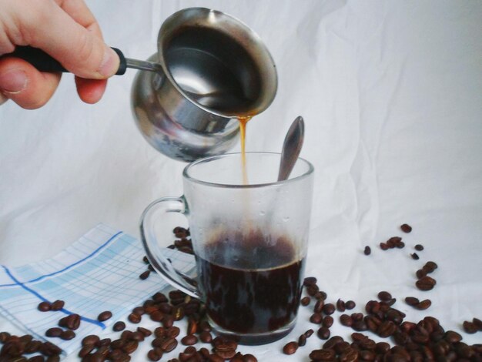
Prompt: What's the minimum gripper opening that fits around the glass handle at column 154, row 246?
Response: 1.3 in

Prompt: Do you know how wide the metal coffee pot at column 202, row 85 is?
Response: 3.0 in

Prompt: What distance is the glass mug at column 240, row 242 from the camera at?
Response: 20.4 in

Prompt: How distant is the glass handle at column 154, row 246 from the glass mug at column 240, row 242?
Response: 2.4 in

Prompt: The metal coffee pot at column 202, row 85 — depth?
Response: 23.9 in

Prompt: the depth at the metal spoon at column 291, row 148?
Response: 21.6 in

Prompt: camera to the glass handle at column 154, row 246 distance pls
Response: 21.5 in

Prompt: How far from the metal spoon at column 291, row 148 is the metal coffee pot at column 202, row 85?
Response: 3.7 in

